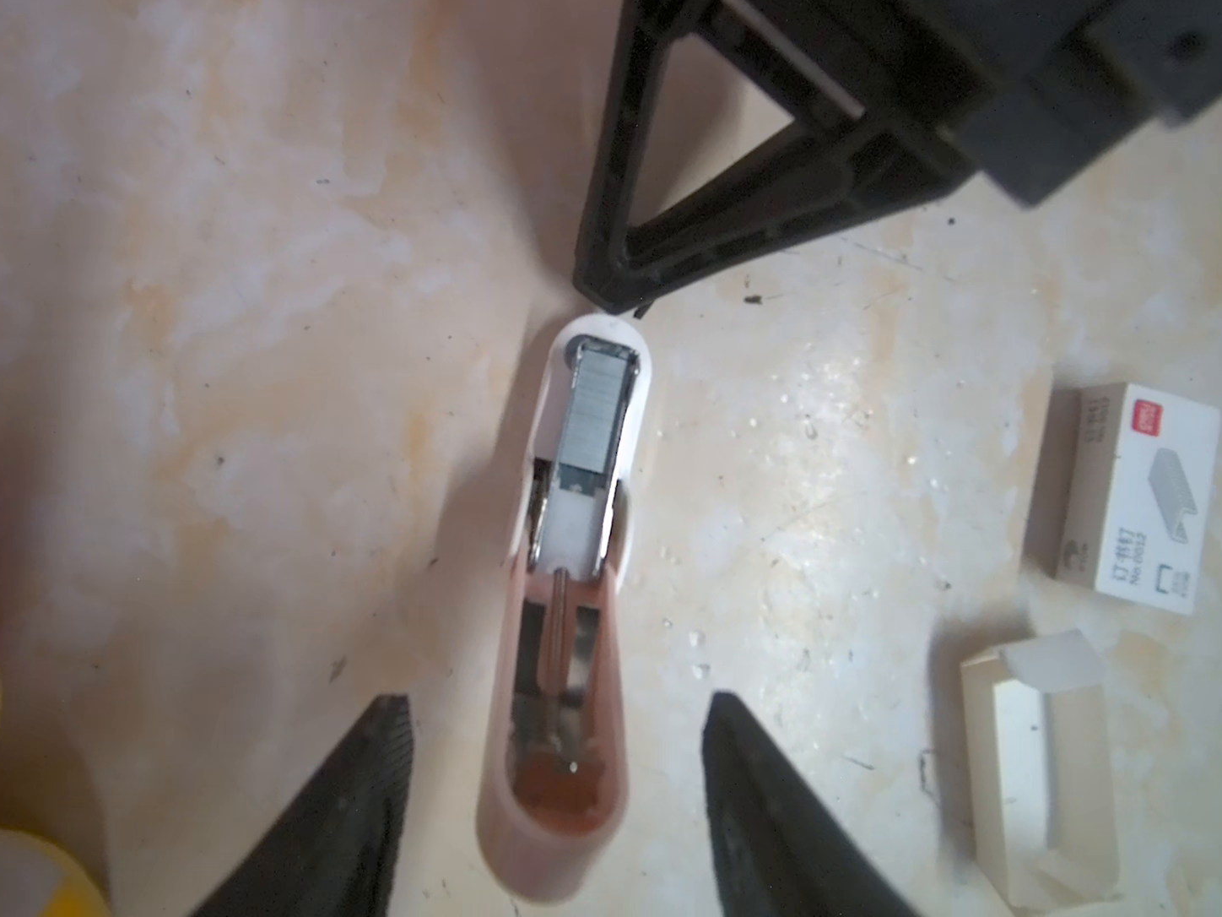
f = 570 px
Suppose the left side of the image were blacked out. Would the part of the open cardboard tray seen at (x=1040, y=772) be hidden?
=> no
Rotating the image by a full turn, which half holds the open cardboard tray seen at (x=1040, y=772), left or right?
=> right
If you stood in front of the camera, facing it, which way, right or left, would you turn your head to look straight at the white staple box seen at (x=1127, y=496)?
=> left
